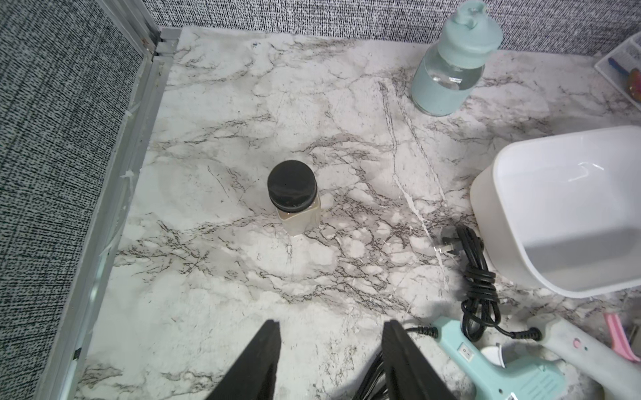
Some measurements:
The teal glue gun at 530,378 won't move. To reach it, does the small black-lidded jar at 292,188 go up or down in the image? Down
To reach the small black-lidded jar at 292,188, which way would the teal glue gun at 530,378 need to slide across the image, right or left? Left
Will the fingertips go beyond the teal glue gun at 530,378 if the gripper is pushed forward 3 cm? No
